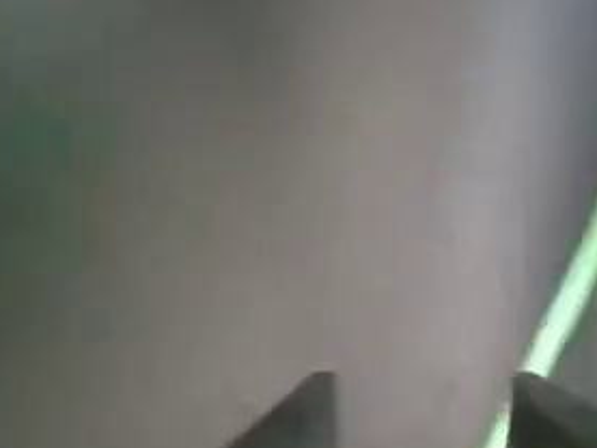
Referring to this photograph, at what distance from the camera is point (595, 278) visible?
0.15 meters

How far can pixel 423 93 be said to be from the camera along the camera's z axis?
0.19m

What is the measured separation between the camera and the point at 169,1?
0.22m

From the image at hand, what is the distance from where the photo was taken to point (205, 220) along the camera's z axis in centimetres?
18.2

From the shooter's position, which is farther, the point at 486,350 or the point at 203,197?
the point at 203,197

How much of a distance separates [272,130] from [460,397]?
0.09m

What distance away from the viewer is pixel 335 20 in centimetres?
20.7

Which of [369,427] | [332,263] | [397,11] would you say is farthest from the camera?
[397,11]

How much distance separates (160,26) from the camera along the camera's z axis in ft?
0.71

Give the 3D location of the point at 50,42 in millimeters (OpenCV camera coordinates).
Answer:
(-73, -54, 222)

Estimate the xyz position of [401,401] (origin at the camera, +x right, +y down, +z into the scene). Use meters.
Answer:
(0.023, 0.039, 0.150)

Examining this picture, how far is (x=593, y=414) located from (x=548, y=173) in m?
0.10

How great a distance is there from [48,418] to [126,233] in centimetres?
4.9

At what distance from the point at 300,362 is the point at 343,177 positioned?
0.164 feet

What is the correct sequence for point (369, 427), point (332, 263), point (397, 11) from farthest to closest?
1. point (397, 11)
2. point (332, 263)
3. point (369, 427)

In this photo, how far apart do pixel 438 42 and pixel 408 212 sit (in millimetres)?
55

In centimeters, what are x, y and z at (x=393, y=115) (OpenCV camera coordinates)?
(2.6, -2.9, 18.7)

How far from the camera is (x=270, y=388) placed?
157 millimetres

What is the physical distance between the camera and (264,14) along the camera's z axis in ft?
0.70

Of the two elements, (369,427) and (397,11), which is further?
(397,11)

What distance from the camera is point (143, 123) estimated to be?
0.658 feet

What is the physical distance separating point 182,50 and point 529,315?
125 mm
